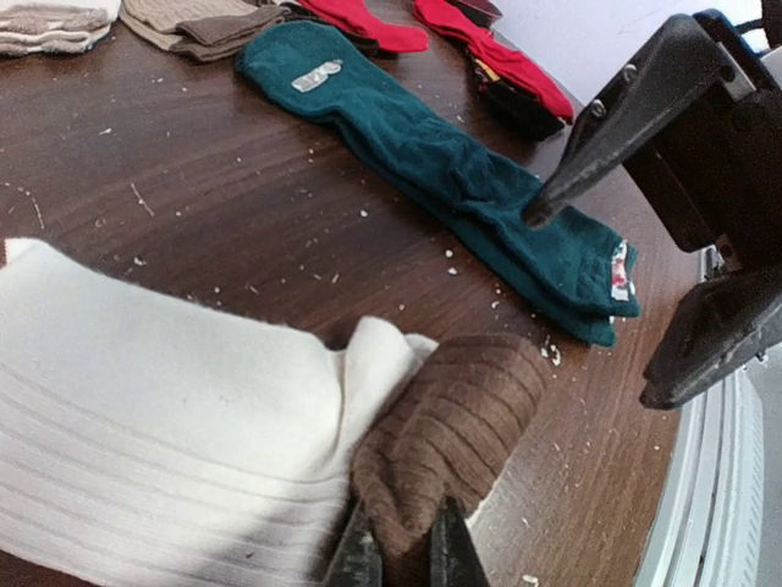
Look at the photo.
Query: Tell me the up/down offset of the brown sock at (x=444, y=440) relative to the end effector's line of sight in the wrist image.
(A) up by 2.2 cm
(B) down by 2.2 cm
Result: A
Query: How far forward along the gripper's pointing direction does the dark teal sock at (x=471, y=186) sit relative to the gripper's fingertips?
(A) 22.0 cm
(B) 13.8 cm
Result: B
Query: To center the cream sock at (x=180, y=434) on the gripper's axis, what sideways and vertical motion is required?
(A) right by 5.4 cm; up by 2.2 cm
(B) right by 5.4 cm; down by 2.2 cm
(C) left by 5.4 cm; up by 2.2 cm
(D) left by 5.4 cm; down by 2.2 cm
Result: C
Query: Does reaching the dark teal sock at (x=471, y=186) mean moving the hand left or right?
(A) right
(B) left
Result: A
